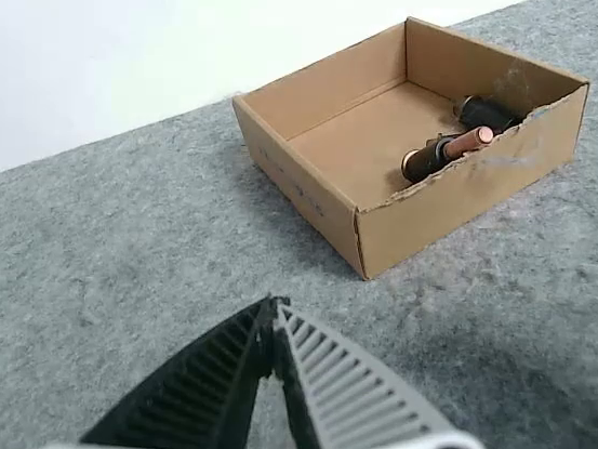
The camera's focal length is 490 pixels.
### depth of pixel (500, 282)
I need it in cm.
Around 23.5 cm.

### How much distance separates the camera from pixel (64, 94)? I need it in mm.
Around 415 mm.

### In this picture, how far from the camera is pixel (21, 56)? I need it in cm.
Looks like 39.0 cm.

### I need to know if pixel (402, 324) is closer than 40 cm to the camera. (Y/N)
Y.

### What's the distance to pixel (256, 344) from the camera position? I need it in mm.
The depth is 114 mm.

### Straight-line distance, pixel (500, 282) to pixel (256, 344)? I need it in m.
It comes to 0.162 m.

